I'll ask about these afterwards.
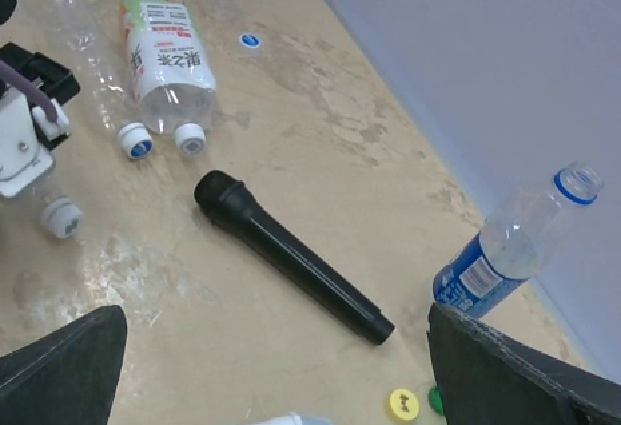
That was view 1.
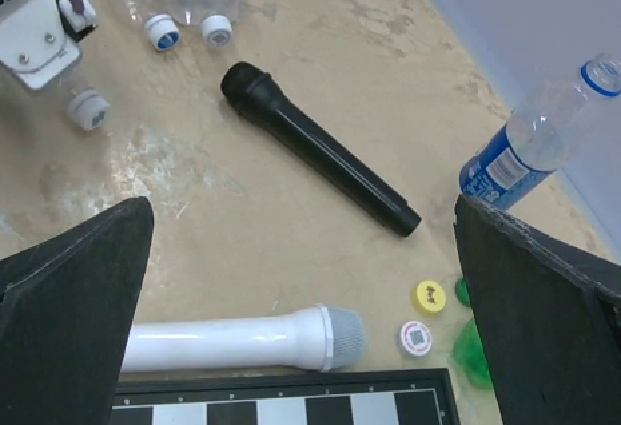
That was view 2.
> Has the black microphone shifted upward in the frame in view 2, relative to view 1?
yes
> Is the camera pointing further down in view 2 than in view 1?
yes
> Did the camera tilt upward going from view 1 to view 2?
no
